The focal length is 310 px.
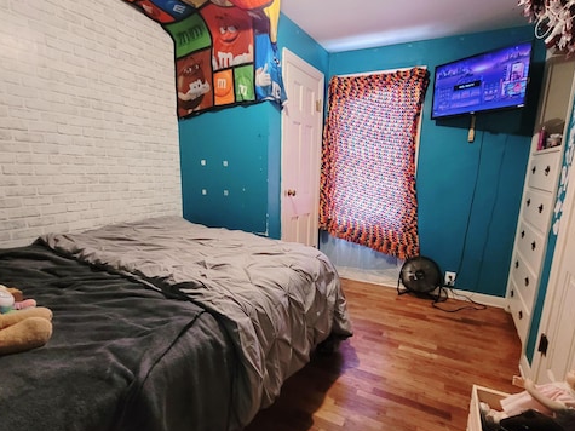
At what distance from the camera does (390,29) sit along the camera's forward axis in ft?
9.13

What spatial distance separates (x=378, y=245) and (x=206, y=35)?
2.51 meters

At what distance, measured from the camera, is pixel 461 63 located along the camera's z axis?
2.67 m

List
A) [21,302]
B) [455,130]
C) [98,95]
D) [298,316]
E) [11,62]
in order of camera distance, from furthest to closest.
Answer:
[455,130]
[98,95]
[11,62]
[298,316]
[21,302]

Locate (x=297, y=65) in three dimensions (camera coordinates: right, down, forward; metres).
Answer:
(0.10, -1.33, 2.84)

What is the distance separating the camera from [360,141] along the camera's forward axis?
324 cm

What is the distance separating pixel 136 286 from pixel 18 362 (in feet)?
1.74

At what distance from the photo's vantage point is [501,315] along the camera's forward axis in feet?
8.54

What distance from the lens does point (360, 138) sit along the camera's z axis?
3.24 metres

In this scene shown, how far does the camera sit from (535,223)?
2123 mm

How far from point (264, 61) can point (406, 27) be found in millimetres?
1309

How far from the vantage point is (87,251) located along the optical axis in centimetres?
166

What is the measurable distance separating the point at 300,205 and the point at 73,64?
2.06m

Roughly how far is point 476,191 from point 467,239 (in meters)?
0.46

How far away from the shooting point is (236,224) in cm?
283

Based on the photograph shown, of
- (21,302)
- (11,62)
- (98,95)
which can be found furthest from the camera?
(98,95)

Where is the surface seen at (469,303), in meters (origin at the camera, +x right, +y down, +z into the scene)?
(1.76, 0.86, 2.84)

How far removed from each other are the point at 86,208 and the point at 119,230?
0.98 feet

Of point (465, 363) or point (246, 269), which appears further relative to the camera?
point (465, 363)

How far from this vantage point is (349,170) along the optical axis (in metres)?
3.32

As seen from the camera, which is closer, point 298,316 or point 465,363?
point 298,316

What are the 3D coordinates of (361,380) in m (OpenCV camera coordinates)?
(0.45, 1.00, 1.77)
